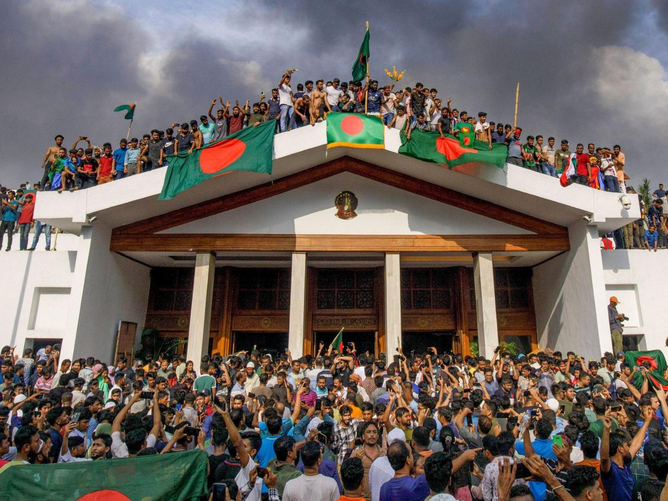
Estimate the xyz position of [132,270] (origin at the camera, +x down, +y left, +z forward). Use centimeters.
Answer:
(53, 526, 1463)

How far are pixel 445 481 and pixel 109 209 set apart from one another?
11.0 metres

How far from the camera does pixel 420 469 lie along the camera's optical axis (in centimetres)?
381

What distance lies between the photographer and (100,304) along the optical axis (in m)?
12.9

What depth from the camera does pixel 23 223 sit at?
555 inches

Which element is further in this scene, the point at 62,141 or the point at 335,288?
the point at 335,288

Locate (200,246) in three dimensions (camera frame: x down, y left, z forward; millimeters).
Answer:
(-100, 3204, 13347)

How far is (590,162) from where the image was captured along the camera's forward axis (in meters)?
12.6

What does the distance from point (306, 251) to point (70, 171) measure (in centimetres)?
558

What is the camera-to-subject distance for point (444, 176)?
12937mm

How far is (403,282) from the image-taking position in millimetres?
15650

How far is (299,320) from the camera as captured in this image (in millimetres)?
12802

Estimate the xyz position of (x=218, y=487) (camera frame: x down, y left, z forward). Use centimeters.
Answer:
(177, 86, 417)

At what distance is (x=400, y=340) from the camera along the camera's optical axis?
41.3ft

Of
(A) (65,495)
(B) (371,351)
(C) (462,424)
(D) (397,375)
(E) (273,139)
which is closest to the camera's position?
(A) (65,495)

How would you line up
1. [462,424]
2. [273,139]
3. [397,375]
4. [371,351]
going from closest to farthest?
1. [462,424]
2. [397,375]
3. [273,139]
4. [371,351]

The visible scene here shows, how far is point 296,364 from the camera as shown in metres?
10.0

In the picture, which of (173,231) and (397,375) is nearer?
(397,375)

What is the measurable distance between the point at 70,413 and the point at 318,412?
2.68 metres

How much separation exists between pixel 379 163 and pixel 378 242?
1941 mm

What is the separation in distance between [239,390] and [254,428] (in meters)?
2.56

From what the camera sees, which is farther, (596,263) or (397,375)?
(596,263)

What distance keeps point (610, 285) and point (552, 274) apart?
1422 millimetres
